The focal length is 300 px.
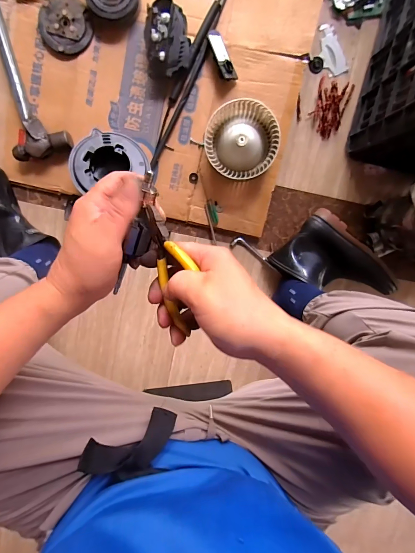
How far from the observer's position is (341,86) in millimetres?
645

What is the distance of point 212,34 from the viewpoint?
60.3 cm

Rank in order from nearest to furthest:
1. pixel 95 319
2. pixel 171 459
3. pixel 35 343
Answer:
pixel 35 343 → pixel 171 459 → pixel 95 319

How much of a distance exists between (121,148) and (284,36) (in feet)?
1.281

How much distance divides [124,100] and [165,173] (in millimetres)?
173

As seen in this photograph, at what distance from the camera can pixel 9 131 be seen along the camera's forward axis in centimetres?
67.5

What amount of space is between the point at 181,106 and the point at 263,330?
59.3 cm

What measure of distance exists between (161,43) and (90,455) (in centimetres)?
68.6

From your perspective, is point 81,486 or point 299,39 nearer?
point 81,486

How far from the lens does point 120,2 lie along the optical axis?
0.588m

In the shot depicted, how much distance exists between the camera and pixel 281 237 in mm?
718

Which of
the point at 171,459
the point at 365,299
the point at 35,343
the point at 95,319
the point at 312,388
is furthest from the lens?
the point at 95,319

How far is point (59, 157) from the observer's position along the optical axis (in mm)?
674

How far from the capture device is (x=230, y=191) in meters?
0.675

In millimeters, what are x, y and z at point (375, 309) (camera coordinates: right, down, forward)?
(224, 44, 403)

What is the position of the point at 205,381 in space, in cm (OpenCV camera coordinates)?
(-0.4, 28.2, 80.7)

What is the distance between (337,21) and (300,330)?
2.363 ft

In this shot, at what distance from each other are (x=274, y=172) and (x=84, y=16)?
498 millimetres

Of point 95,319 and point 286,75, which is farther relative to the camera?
point 95,319

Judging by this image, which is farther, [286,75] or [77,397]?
[286,75]

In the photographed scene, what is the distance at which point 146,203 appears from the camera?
274 millimetres

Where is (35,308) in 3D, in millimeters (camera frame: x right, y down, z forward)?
(-142, 27, 249)

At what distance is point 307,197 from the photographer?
2.314 feet
